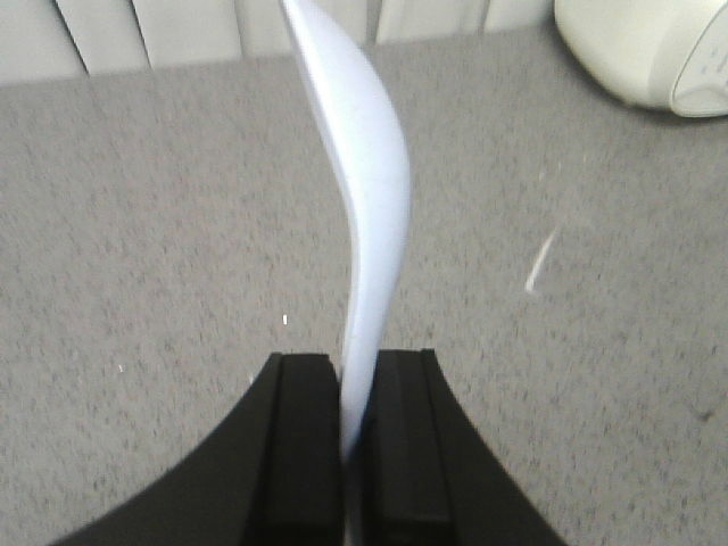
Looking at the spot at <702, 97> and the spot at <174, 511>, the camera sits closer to the spot at <174, 511>.
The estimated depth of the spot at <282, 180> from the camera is 49.2 cm.
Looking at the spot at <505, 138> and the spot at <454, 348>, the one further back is the spot at <505, 138>.
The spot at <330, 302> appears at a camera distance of 42.2 cm.
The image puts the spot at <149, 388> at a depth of 37.9 cm.
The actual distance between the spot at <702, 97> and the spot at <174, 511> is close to 57.4 cm.
